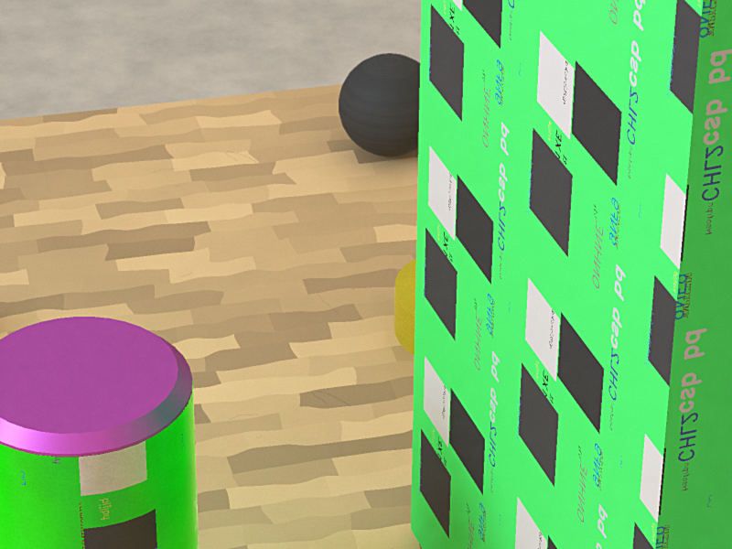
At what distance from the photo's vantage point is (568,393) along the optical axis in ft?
2.322

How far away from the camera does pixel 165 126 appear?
110.3 cm

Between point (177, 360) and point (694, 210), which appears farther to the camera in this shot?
point (177, 360)

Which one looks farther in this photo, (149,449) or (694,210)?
(149,449)

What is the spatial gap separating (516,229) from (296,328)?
10.35 inches

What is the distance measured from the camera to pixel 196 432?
92.0 centimetres

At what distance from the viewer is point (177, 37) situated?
9.323 feet

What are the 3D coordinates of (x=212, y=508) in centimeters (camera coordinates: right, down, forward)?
(-5.2, 8.0, 88.3)

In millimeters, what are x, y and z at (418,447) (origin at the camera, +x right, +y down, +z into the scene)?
(17, 57, 848)

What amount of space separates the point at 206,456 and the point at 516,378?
193mm

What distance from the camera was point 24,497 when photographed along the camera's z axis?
0.724 metres

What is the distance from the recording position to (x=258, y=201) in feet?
3.451

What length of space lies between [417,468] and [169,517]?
0.133m

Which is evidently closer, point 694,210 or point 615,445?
point 694,210

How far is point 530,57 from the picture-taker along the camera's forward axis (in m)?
0.690

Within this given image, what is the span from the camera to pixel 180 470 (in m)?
0.740

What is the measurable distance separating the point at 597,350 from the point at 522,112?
70mm
